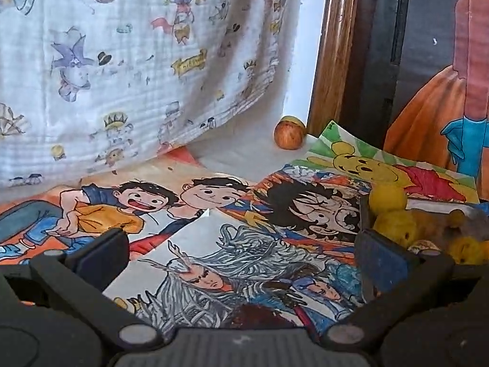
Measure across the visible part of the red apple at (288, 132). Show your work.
True size ≈ 6.5 cm
Edge pixels: (274, 129), (305, 137)
Size in the image = √((305 - 274)² + (137 - 129)²) = 32 px
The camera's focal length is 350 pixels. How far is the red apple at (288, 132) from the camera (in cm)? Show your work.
Depth = focal length × true size / size in the image = 350 × 6.5 / 32 = 71.1 cm
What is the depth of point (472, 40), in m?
0.78
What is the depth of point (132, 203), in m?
0.39
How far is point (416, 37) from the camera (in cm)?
85.6
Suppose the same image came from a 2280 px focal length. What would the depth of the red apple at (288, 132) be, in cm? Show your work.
Depth = focal length × true size / size in the image = 2280 × 6.5 / 32 = 463.1 cm
